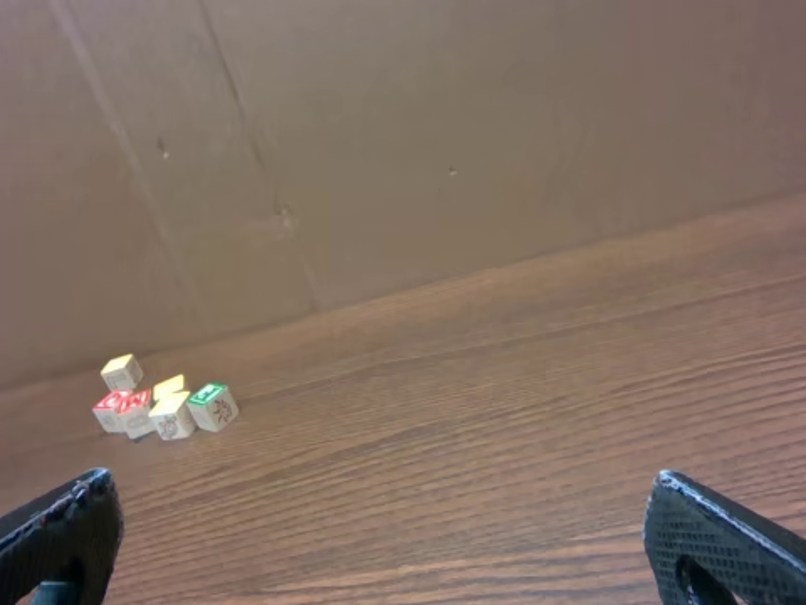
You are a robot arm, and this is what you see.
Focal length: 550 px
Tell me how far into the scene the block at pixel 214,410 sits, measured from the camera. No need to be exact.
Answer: The depth is 19 inches.
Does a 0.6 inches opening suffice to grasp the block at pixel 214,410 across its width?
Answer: No.
